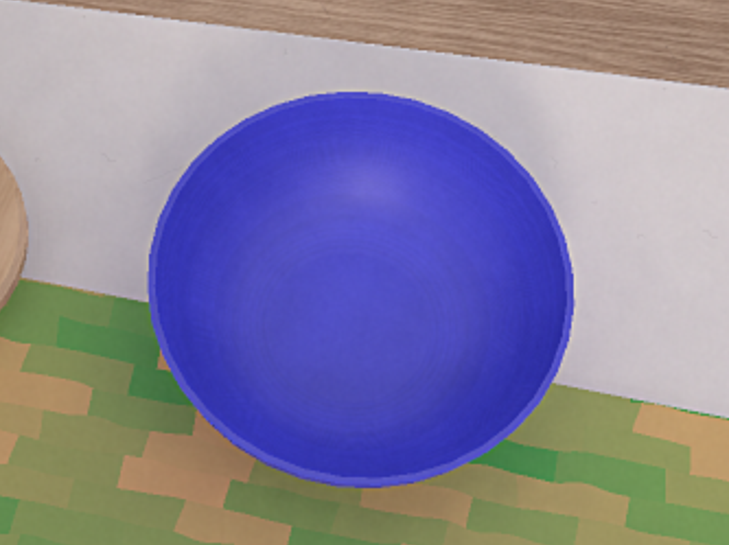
Depth estimate for point (x=473, y=187), please. Measure in mm.
729 millimetres
Depth estimate for point (x=246, y=360), please. Measure in mm.
716 millimetres
Depth estimate for point (x=263, y=226), please. Measure in mm.
734 millimetres
Depth estimate for the bowl near (x=360, y=290), please. Measure in mm.
736 millimetres
Depth estimate for point (x=368, y=456), please. Measure in mm.
692 millimetres
Depth estimate for point (x=603, y=160), please. Measure in mm.
779 millimetres
